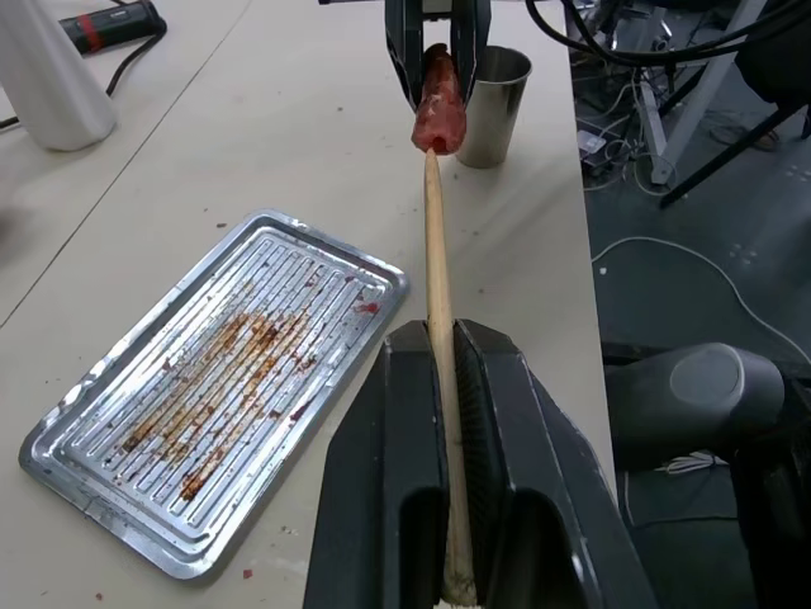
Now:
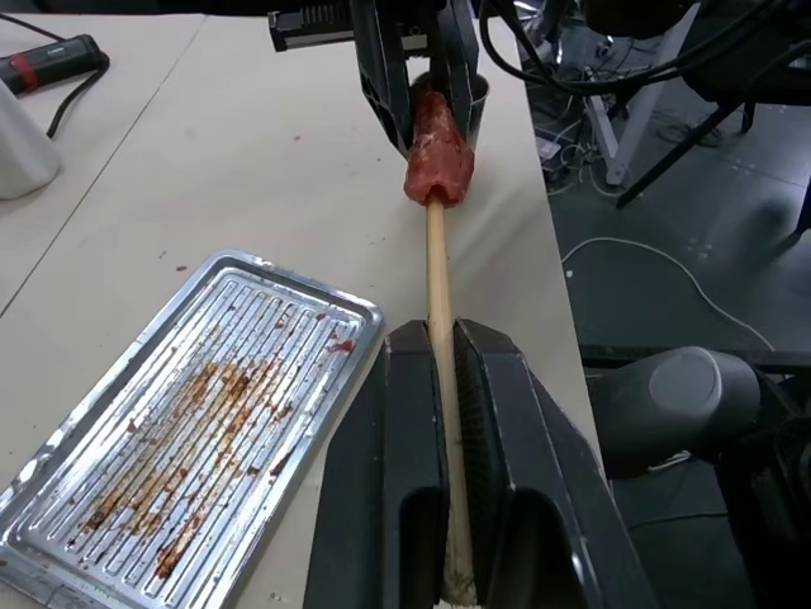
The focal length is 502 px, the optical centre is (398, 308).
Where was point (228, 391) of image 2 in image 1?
[257, 340]
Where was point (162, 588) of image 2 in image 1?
[186, 508]
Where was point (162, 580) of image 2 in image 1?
[186, 501]
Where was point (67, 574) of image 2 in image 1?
[103, 487]
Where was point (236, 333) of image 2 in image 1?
[268, 287]
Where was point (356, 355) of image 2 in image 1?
[380, 317]
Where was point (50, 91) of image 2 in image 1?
[110, 53]
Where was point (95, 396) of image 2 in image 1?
[136, 334]
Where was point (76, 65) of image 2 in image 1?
[136, 28]
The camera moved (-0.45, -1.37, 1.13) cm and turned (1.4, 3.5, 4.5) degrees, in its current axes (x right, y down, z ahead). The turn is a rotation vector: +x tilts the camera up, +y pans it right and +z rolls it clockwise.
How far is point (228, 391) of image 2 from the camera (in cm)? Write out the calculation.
Same point in image 1: (257, 340)
Lens distortion: small
Without the rotation = (257, 340) rotated by (-1.4, -3.5, -4.5) degrees = (227, 365)
Parallax in y = 365 - 391 = -26 px
Pixels from centre = 365 - 308 = 57 px
Depth = (focal length × move down - pixels from centre × move ahead) / parallax = (502 × (-1.37) - 57 × 1.13) / (-26) = (-687.74 - 64.41) / (-26) = -752.15 / (-26) = 28.9 cm
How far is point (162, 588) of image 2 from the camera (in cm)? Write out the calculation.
Same point in image 1: (186, 508)
Lens distortion: small
Without the rotation = (186, 508) rotated by (-1.4, -3.5, -4.5) degrees = (164, 546)
Parallax in y = 546 - 588 = -42 px
Pixels from centre = 546 - 308 = 238 px
Depth = (focal length × move down - pixels from centre × move ahead) / parallax = (502 × (-1.37) - 238 × 1.13) / (-42) = (-687.74 - 268.94) / (-42) = -956.68 / (-42) = 22.8 cm
